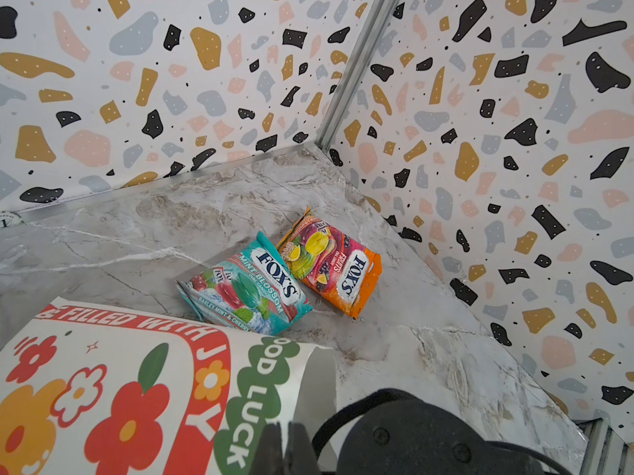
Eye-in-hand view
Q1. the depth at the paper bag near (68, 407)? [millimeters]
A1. 163 millimeters or so.

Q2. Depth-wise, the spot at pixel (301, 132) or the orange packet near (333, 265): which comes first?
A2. The nearer one is the orange packet near (333, 265).

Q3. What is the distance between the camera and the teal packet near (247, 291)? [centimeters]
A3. Approximately 42.4 centimeters.

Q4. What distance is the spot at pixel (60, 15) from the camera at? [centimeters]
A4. 32.7 centimeters, roughly.

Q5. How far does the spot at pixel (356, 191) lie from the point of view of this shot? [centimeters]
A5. Around 72.0 centimeters.

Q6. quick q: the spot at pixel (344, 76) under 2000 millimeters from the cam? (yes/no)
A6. yes

